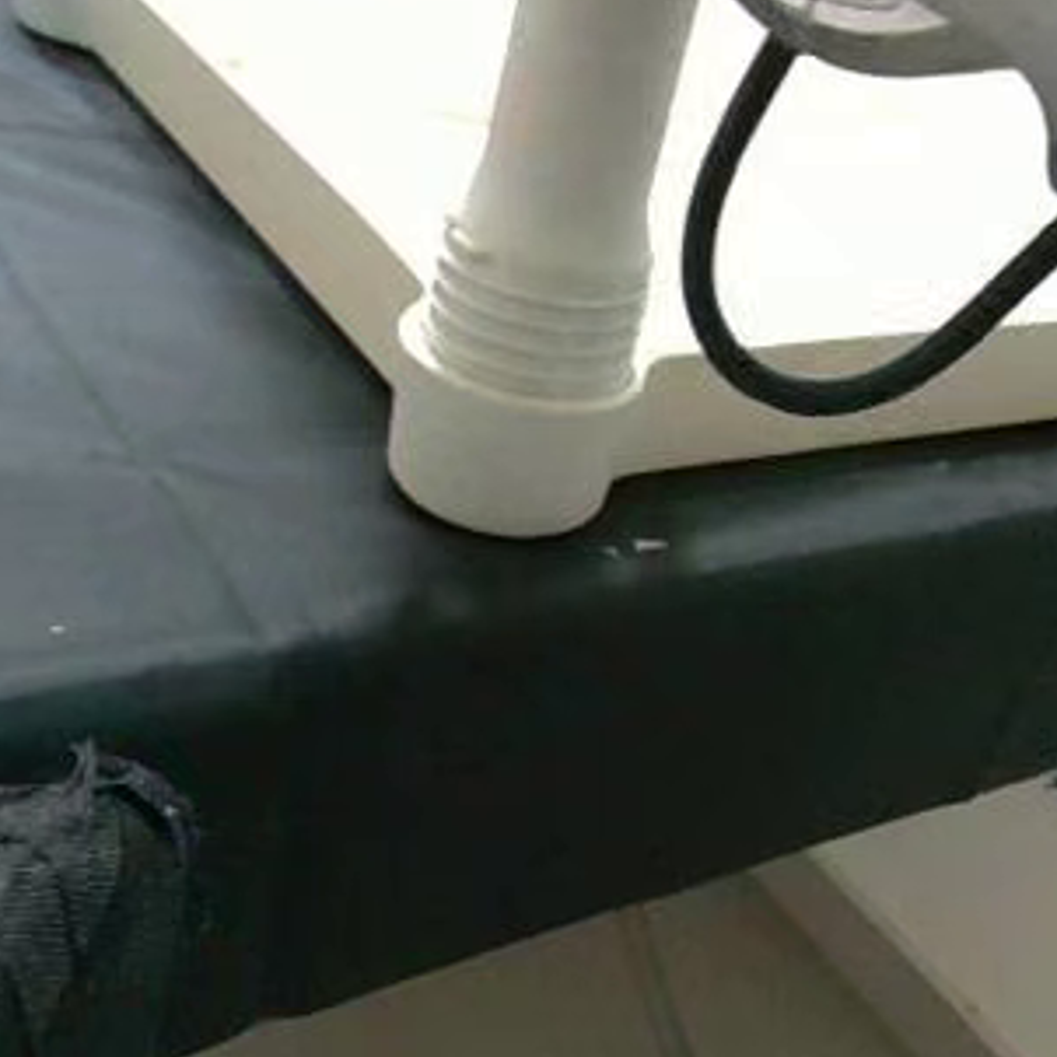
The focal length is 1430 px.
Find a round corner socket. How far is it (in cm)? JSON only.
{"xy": [502, 463], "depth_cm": 29.6}
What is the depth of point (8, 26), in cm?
46.9
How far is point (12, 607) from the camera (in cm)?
25.0
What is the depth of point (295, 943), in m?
0.30
